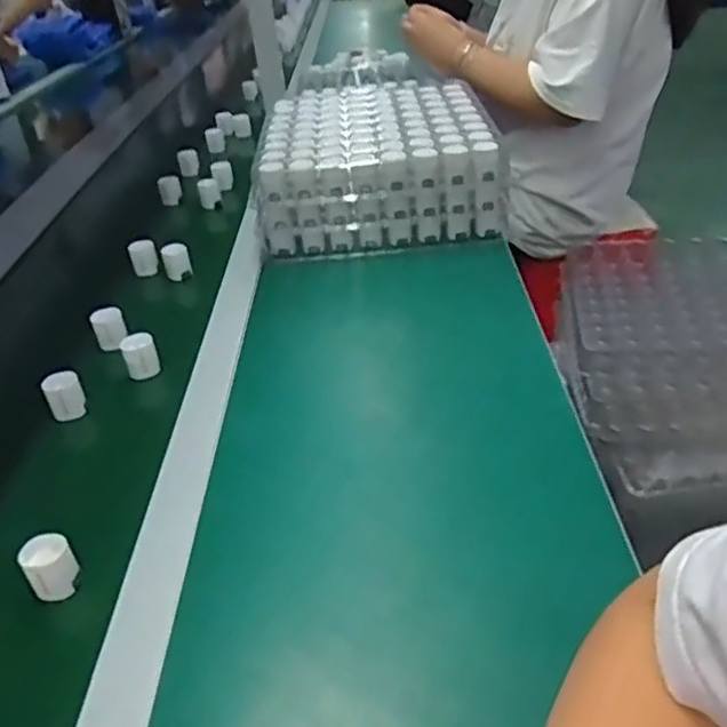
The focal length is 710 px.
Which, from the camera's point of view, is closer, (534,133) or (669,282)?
(669,282)

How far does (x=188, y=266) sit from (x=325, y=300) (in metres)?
0.201

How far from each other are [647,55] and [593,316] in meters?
0.503

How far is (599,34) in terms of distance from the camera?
107.0 centimetres

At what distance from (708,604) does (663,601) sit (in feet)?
0.086

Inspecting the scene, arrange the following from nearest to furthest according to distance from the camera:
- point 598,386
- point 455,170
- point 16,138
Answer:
1. point 455,170
2. point 598,386
3. point 16,138

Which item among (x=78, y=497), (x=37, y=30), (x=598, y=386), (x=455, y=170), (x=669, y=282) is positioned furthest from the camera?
(x=37, y=30)

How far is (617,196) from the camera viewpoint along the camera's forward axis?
52.47 inches

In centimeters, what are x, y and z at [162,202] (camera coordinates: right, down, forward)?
(-30.9, -24.7, 109.7)

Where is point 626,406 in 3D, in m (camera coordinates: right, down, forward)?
(0.334, 0.054, 0.902)

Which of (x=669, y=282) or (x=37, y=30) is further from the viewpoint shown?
(x=37, y=30)

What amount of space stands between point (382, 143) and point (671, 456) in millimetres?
541

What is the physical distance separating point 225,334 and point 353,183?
0.829 ft

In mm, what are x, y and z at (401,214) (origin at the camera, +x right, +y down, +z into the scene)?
(46, -179, 857)

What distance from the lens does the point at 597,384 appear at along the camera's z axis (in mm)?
925

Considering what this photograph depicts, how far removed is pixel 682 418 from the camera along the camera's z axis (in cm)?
87.2

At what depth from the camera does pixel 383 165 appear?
0.823m

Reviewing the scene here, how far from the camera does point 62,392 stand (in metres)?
0.647

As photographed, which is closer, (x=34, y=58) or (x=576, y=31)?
(x=576, y=31)

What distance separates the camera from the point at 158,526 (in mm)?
553

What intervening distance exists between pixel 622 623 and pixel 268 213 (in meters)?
0.633

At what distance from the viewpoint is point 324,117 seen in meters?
1.015

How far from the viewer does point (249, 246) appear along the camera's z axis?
85.4cm
